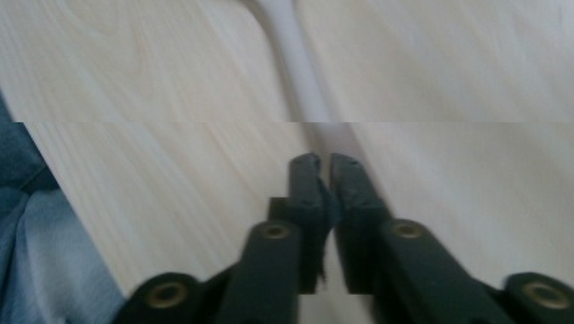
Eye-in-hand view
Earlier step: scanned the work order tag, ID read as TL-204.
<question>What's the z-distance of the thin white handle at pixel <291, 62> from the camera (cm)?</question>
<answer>16.5 centimetres.</answer>
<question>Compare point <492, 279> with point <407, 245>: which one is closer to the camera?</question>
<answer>Point <407, 245>.</answer>
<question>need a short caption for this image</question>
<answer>Gripper over a pale handle-like object on wood-grain surface</answer>
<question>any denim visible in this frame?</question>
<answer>Yes, there's blue denim at the left edge.</answer>
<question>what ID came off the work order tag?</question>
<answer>TL-204</answer>
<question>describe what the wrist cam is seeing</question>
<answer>A dark gripper with its two fingers close together reaches over a pale wood-grain surface. A long, pale, blurry handle-like object runs from the top edge down toward the fingertips. Some blue denim shows at the left side.</answer>
